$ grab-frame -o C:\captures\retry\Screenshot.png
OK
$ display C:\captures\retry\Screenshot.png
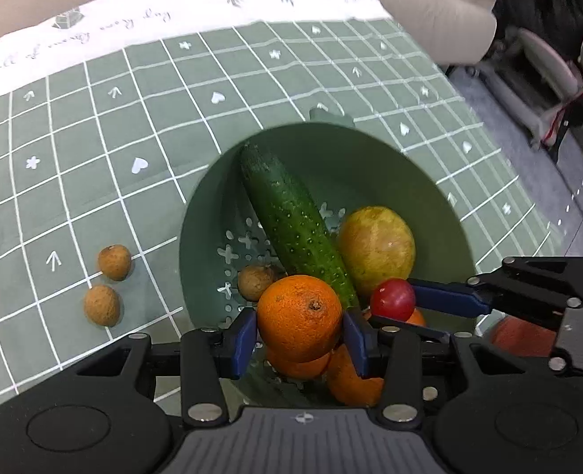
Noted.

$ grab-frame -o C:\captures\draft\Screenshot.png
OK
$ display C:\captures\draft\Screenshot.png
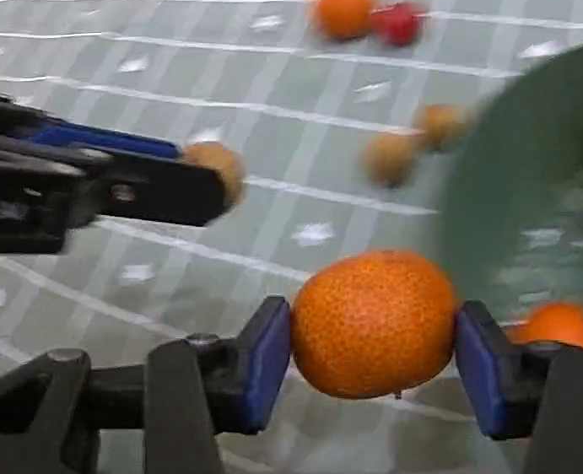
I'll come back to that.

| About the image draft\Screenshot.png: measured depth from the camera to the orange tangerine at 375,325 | 138mm |
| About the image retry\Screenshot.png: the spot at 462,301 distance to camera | 163mm |
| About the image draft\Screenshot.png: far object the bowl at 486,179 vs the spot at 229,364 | the bowl at 486,179 |
